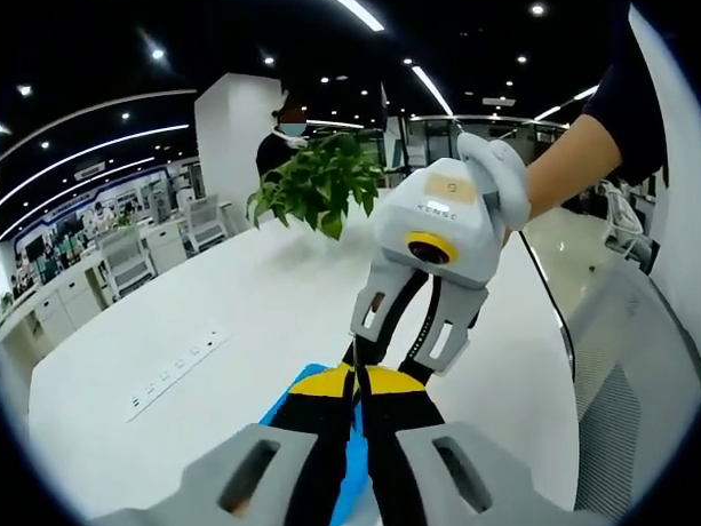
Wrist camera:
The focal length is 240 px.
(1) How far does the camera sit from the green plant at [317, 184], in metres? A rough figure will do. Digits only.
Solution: 0.56
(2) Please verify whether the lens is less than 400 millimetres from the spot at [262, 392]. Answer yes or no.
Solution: Yes.
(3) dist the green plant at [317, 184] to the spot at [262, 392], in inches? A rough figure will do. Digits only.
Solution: 18
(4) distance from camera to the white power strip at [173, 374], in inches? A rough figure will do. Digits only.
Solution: 12
